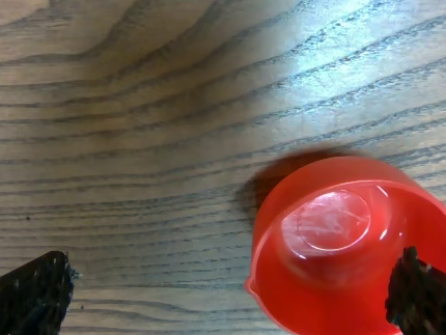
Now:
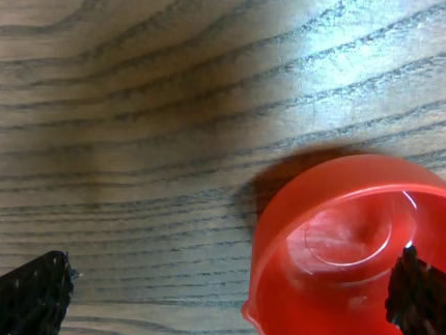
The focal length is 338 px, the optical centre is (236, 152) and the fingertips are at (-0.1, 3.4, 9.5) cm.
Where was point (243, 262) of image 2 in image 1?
[246, 249]
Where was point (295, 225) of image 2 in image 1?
[285, 214]
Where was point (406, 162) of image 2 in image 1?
[380, 161]
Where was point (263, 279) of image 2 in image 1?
[261, 259]
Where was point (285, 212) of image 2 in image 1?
[278, 204]
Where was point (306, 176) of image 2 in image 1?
[297, 175]
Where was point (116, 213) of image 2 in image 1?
[136, 209]
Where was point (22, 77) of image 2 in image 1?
[57, 96]
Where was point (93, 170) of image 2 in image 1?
[117, 173]
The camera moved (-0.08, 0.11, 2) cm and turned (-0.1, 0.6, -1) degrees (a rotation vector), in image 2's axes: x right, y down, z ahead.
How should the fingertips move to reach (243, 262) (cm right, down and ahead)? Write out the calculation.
In image 1: (246, 249)
Lens distortion: small
Without the rotation = (246, 249) rotated by (0.1, -0.6, 1) degrees = (241, 248)
Parallax in y = 248 - 262 = -14 px
Pixels from centre = 248 - 152 = 96 px
Depth = (focal length * move down - pixels from centre * move ahead) / parallax = (338 * 0.11 - 96 * 2) / (-14) = (37.18 - 192) / (-14) = -154.82 / (-14) = 11.1 cm
Right of the camera = (x - centre x) * depth / focal length = (243 - 236) * 11.1 / 338 = 0.2 cm
Down from the camera = (y - centre y) * depth / focal length = (262 - 152) * 11.1 / 338 = 3.6 cm
Offset = (right, down, depth) - fingertips = (0.2, 3.6, 11.1) - (-0.1, 3.4, 9.5) = (0.3, 0.2, 1.6) cm
Would the fingertips close on that exact spot? maybe
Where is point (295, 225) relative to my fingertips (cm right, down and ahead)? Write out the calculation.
In image 1: (285, 214)
Lens distortion: small
Without the rotation = (285, 214) rotated by (0.1, -0.6, 1) degrees = (280, 214)
Parallax in x = 280 - 295 = -15 px
Pixels from centre = 280 - 236 = 44 px
Depth = (focal length * move right - pixels from centre * move ahead) / parallax = (338 * (-0.08) - 44 * 2) / (-15) = (-27.04 - 88) / (-15) = -115.04 / (-15) = 7.7 cm
Right of the camera = (x - centre x) * depth / focal length = (295 - 236) * 7.7 / 338 = 1.3 cm
Down from the camera = (y - centre y) * depth / focal length = (225 - 152) * 7.7 / 338 = 1.7 cm
Offset = (right, down, depth) - fingertips = (1.3, 1.7, 7.7) - (-0.1, 3.4, 9.5) = (1.4, -1.7, -1.8) cm
Would the fingertips close on that exact spot? no
